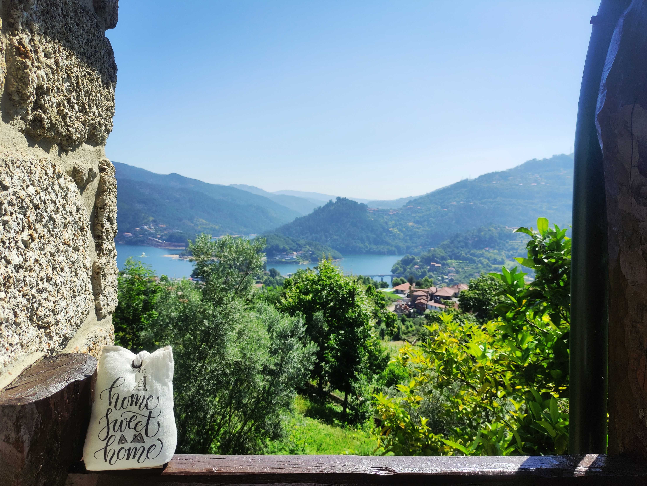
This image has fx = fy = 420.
depth of the point at (523, 341)
[1] 2.73 m
[2] 4.42 m
=> 2
What distance separates the tree at (493, 367) from the camera?
[1] 4.63 m
[2] 2.52 m
=> 1
What's the depth to the point at (644, 224)?
[1] 5.66 m
[2] 3.87 m
[3] 2.64 m
[4] 1.81 m
=> 2
Estimate the camera's range to the point at (625, 273).
[1] 3.89 m
[2] 1.77 m
[3] 2.62 m
=> 1
